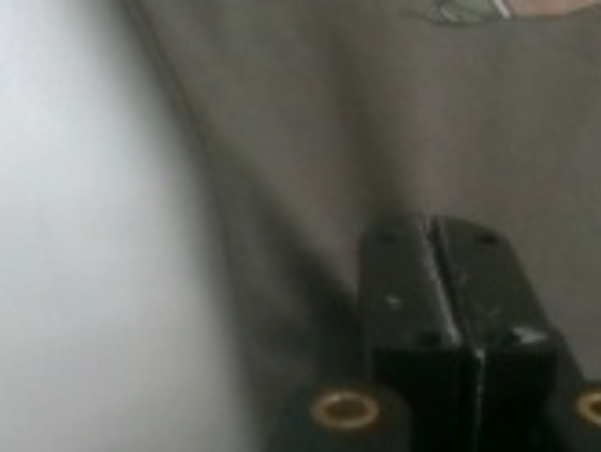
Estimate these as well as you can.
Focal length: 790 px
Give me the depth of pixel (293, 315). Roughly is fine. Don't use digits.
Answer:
Ten centimetres
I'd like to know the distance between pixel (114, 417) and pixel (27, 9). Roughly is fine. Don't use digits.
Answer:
Seven centimetres
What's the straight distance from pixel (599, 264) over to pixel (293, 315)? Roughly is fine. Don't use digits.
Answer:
Seven centimetres
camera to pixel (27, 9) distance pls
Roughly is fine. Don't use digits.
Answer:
Twelve centimetres
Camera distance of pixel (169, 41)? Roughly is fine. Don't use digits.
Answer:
Eleven centimetres
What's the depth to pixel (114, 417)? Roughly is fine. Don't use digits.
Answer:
Ten centimetres
